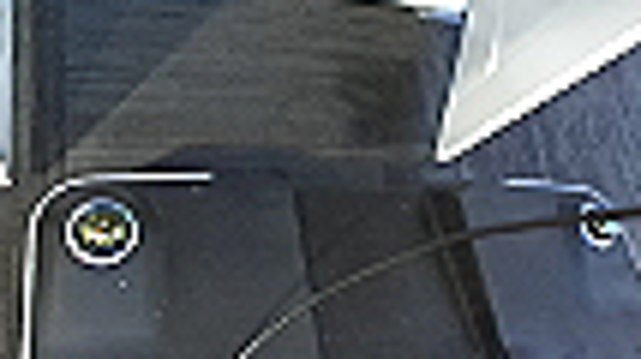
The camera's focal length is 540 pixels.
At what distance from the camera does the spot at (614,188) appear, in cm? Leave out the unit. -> 111.7
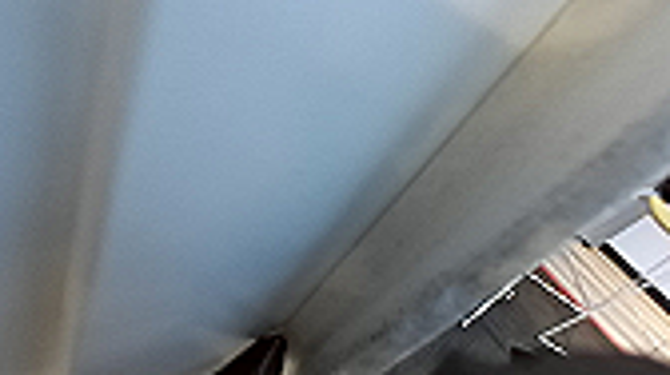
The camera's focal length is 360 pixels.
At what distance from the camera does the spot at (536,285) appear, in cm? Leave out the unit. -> 224.9
